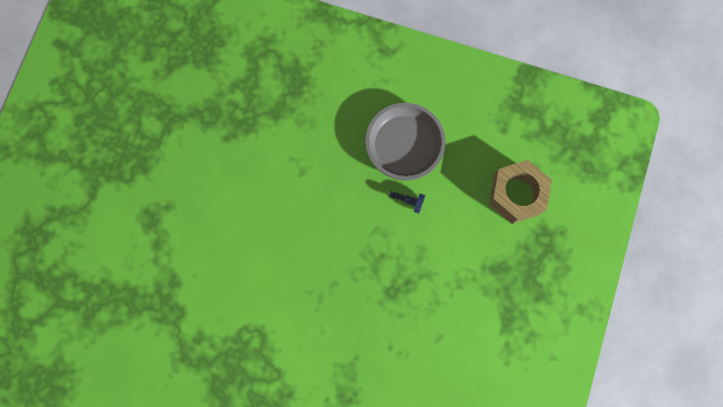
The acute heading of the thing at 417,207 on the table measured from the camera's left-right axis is 19 degrees.
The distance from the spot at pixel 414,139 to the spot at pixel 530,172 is 8.9 cm.
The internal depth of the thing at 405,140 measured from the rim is 1.0 cm.
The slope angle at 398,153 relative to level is 0 degrees.
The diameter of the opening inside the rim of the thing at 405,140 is 5.3 cm.
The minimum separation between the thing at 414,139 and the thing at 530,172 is 4.1 cm.
